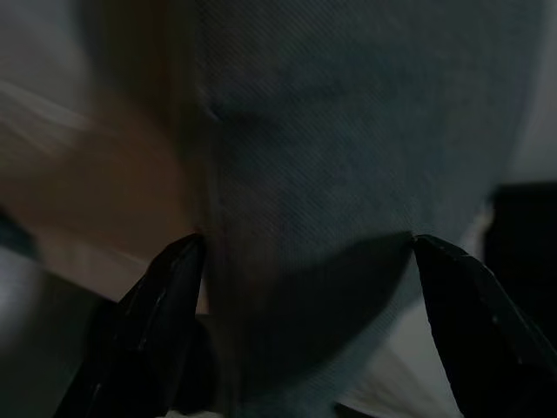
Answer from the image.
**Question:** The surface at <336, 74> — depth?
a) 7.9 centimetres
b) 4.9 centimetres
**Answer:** a

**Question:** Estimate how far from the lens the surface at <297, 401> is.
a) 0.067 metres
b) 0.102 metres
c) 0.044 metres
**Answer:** b

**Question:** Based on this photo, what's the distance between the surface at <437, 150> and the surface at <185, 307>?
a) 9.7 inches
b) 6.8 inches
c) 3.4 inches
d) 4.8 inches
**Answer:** c

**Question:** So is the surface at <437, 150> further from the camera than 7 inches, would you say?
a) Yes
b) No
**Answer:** b

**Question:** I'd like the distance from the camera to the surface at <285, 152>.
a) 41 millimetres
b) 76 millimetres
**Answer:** b

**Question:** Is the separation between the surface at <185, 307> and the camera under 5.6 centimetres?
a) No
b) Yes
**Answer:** a

